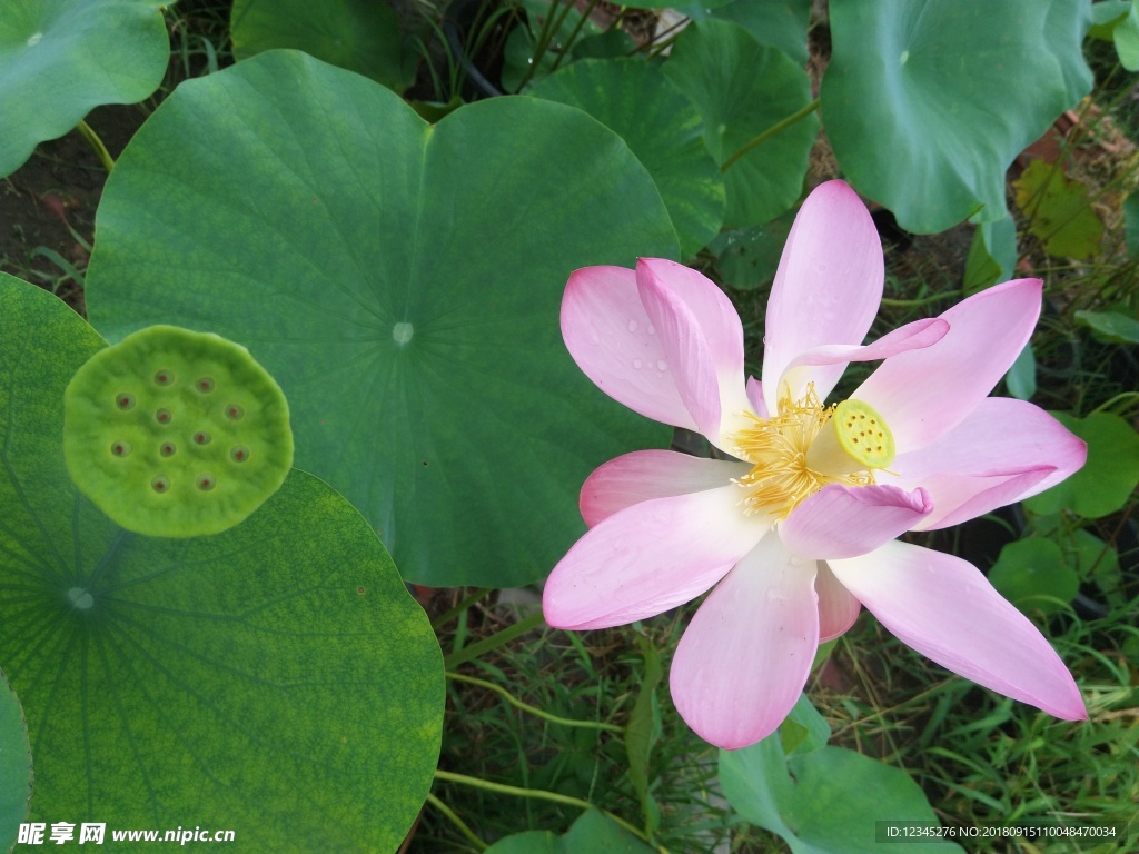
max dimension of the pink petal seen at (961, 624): 0.101 metres
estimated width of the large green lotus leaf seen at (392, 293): 0.240 metres
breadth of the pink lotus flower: 0.186 metres
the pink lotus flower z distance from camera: 0.397 metres
